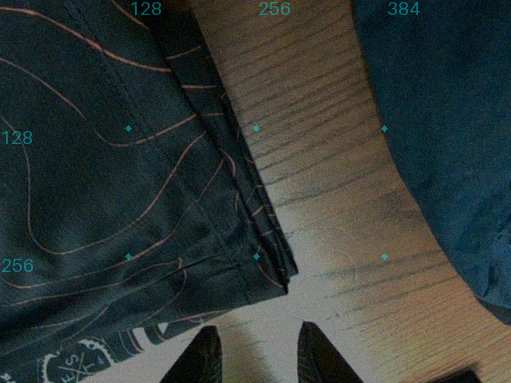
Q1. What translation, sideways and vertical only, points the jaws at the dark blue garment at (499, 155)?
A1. 9.8 cm to the right; 2.7 cm up.

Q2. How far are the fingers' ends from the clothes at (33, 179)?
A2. Roughly 11.8 cm.

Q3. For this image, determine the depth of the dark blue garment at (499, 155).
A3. Roughly 15.6 cm.

